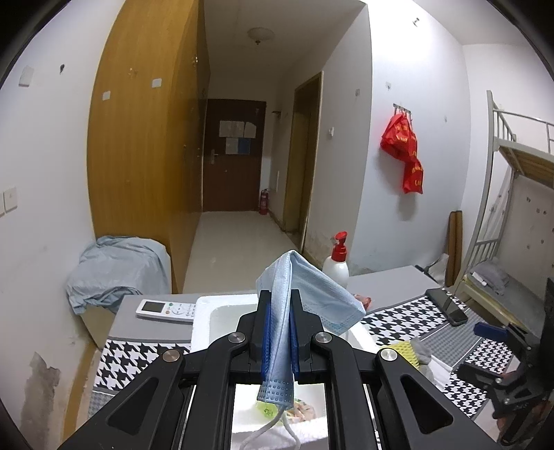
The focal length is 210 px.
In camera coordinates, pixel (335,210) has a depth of 5.6 feet.
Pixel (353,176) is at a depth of 4.7 feet.
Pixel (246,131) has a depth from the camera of 11.0 feet.
